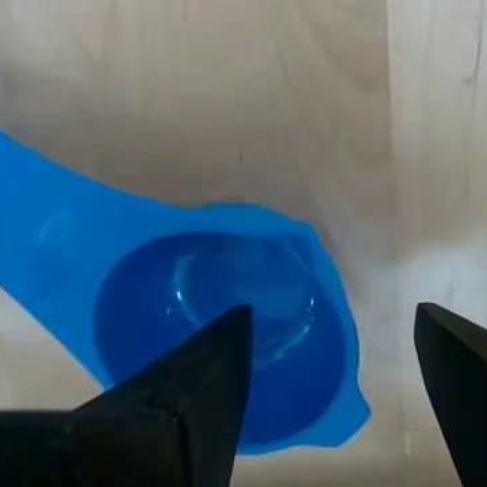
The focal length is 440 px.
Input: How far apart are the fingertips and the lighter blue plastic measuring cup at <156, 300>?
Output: Roughly 53 mm.
